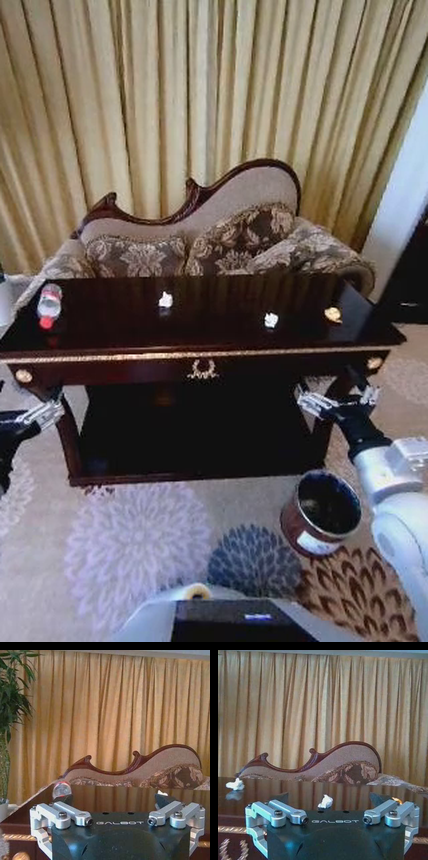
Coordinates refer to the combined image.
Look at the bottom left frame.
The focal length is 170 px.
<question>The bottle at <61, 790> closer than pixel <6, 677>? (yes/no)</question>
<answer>yes</answer>
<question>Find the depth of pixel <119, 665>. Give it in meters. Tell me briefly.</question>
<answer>2.51 meters, roughly.</answer>
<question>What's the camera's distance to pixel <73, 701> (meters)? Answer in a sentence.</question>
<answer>It's 2.51 meters away.</answer>
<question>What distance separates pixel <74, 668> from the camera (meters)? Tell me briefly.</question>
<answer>Around 2.49 meters.</answer>
